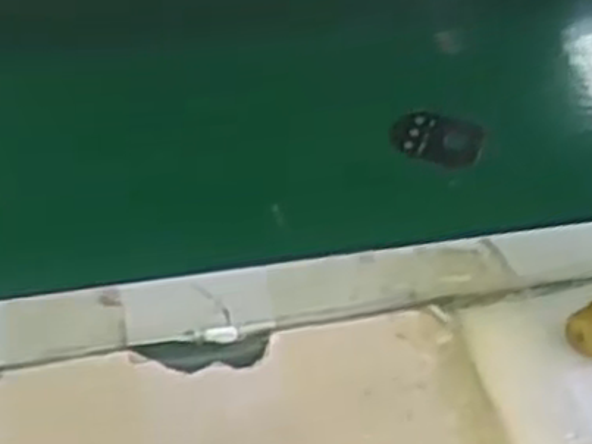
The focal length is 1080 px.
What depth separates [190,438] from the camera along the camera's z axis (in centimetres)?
45.3

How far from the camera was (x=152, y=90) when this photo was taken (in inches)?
33.69

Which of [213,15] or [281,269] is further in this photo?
[213,15]

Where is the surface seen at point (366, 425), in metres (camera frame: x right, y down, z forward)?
(0.030, 0.087, 0.458)

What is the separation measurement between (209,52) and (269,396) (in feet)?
1.378

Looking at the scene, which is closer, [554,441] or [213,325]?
[554,441]

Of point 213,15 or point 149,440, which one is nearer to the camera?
point 149,440

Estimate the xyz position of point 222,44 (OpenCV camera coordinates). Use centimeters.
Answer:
(-5.6, -13.4, 82.7)

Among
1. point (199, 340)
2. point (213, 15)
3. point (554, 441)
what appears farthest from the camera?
point (213, 15)

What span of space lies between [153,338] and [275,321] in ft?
0.185

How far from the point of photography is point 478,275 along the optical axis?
518 millimetres

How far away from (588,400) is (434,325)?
7.8cm

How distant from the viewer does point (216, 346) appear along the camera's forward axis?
1.616 ft

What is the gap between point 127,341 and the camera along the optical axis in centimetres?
49.6

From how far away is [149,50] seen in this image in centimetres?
84.1

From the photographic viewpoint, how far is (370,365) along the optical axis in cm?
48.1

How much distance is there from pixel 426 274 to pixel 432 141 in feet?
0.349

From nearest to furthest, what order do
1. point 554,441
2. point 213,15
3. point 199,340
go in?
point 554,441 → point 199,340 → point 213,15

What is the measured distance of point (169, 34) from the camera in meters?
0.830

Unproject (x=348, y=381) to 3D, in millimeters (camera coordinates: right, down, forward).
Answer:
(23, 71, 475)

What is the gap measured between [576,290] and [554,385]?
5.6 cm

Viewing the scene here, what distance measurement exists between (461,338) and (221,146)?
413 millimetres

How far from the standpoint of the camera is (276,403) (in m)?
0.467
